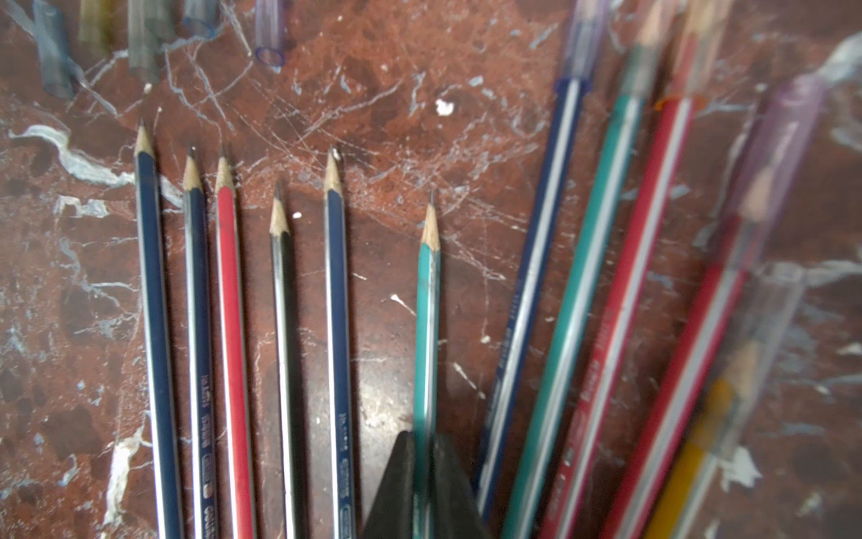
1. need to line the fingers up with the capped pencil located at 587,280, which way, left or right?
I'd say right.
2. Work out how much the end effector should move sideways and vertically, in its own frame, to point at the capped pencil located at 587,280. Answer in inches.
Move 1.8 in to the right and 1.9 in up.
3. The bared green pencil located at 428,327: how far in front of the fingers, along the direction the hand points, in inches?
Approximately 0.6 in.
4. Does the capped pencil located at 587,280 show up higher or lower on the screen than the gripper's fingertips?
The capped pencil located at 587,280 is higher in the image.
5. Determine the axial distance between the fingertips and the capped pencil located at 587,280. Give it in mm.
I'd say 12 mm.
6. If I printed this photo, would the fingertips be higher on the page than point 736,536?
Yes.
